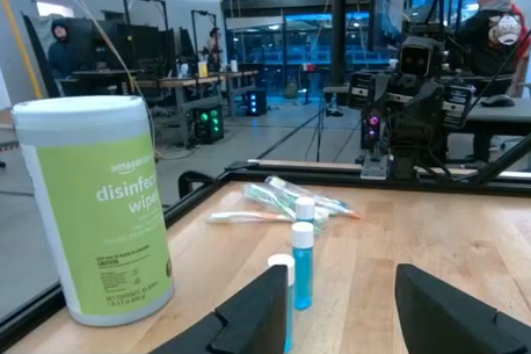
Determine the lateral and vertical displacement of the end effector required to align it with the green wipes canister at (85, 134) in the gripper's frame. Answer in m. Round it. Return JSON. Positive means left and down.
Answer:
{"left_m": 0.19, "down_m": -0.01}
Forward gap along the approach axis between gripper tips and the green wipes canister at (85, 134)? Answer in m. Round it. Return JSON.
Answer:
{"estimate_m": 0.22}
